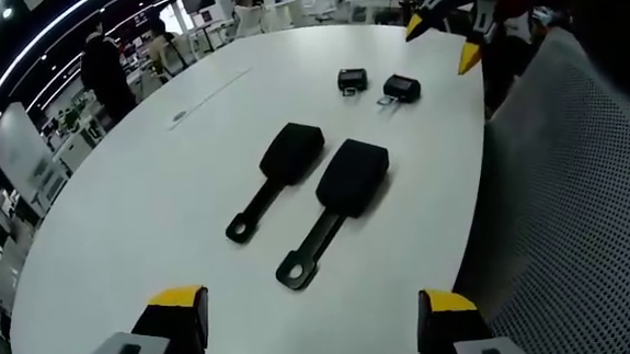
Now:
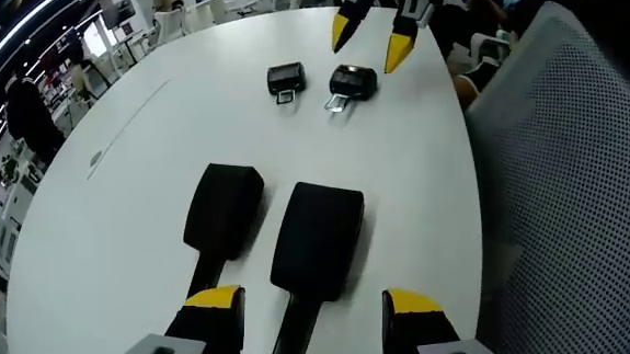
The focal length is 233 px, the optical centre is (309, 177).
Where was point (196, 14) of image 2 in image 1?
[275, 14]
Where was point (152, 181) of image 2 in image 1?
[237, 133]
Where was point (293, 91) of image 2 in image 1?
[355, 89]
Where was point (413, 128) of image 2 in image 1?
[439, 126]
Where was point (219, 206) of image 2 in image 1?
[292, 146]
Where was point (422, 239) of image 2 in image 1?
[427, 194]
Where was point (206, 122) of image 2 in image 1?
[286, 101]
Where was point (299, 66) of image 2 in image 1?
[363, 71]
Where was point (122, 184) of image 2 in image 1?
[208, 134]
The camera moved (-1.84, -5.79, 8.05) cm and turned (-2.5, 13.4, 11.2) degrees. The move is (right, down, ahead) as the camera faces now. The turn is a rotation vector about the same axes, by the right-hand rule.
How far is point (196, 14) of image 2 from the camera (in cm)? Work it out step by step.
Match in image 1: (275, 14)
Lens distortion: too large to triangulate
Depth by eye: about 227.8 cm
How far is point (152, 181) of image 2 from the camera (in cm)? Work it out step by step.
Match in image 1: (237, 133)
Lens distortion: too large to triangulate
Depth by eye: about 23.7 cm
